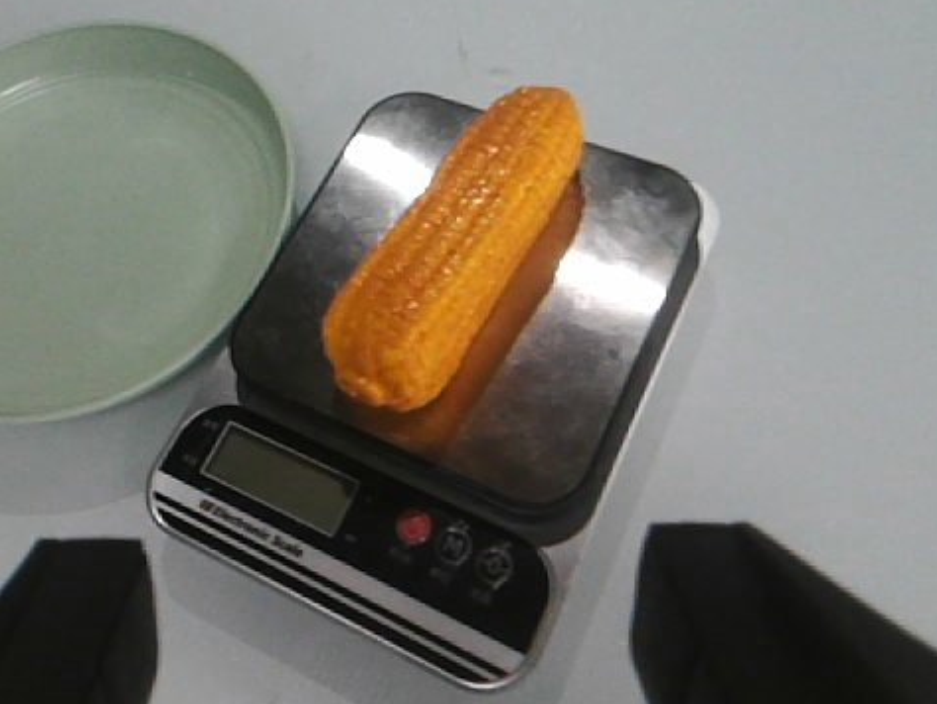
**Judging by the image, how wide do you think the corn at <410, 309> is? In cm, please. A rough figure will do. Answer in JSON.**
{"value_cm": 4}

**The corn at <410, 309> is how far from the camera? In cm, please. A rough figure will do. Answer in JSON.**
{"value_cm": 30}

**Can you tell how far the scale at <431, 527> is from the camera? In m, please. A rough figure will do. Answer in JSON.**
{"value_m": 0.32}

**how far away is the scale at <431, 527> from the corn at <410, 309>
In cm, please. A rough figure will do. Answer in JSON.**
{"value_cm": 8}

